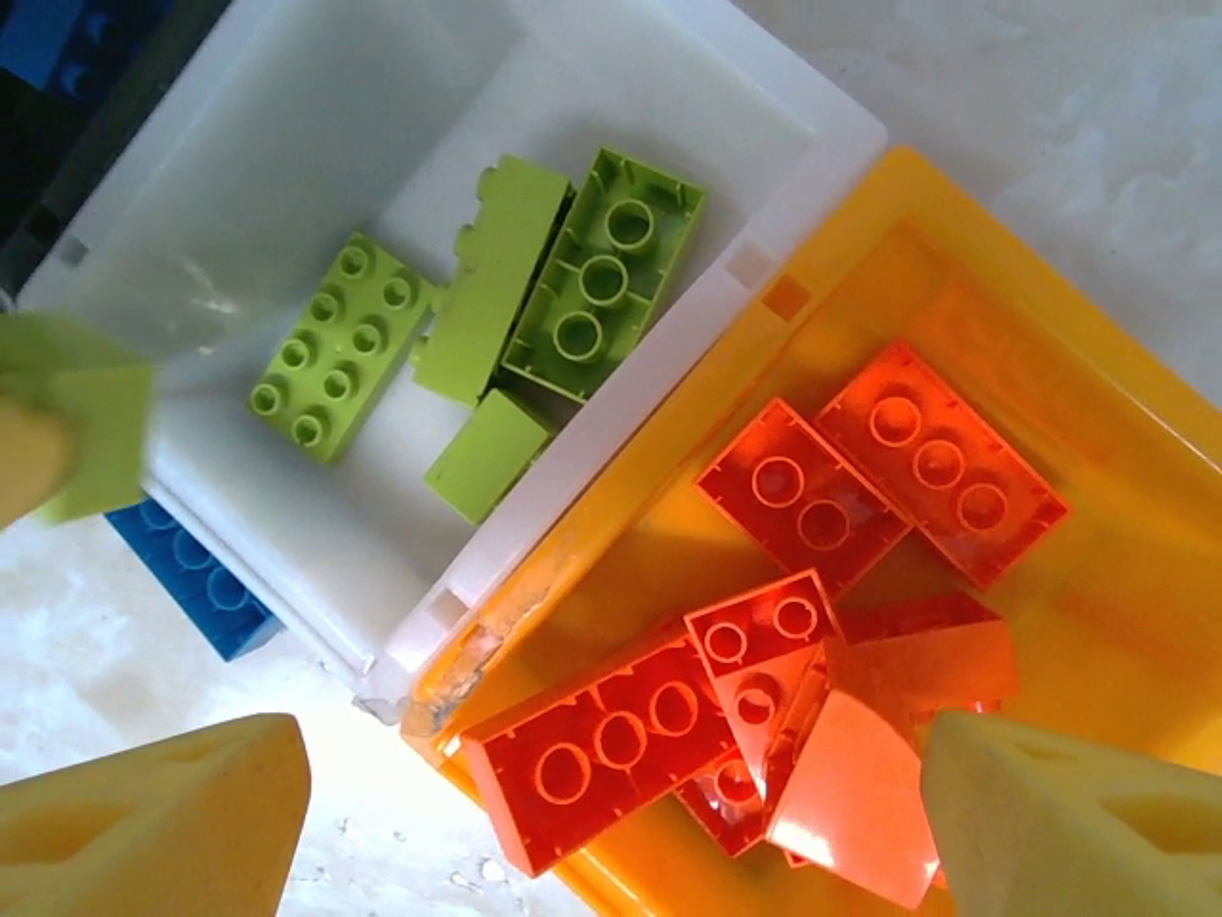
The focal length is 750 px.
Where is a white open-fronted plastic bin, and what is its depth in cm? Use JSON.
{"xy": [325, 119], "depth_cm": 18.4}
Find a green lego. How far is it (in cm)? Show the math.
Position in the image: (524, 195)
Opposite edges: (437, 390), (536, 164)
Apparent size = √((536 - 437)² + (390 - 164)²) = 247 px
Actual size ≈ 6.3 cm
Depth = focal length × actual size / apparent size = 750 × 6.3 / 247 = 19.1 cm
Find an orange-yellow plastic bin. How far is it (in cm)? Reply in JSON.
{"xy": [1110, 606], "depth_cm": 20.1}
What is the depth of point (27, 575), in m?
0.26
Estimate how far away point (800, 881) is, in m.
0.21
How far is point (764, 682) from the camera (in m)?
0.17
